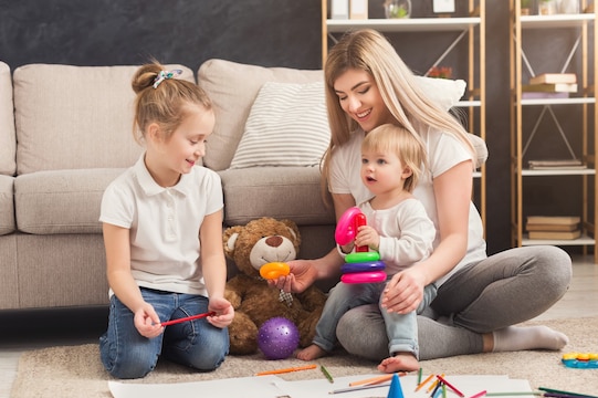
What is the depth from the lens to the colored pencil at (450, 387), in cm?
175.4
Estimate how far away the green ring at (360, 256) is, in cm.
195.5
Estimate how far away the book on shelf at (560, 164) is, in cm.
399.2
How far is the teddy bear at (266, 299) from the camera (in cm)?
232.6
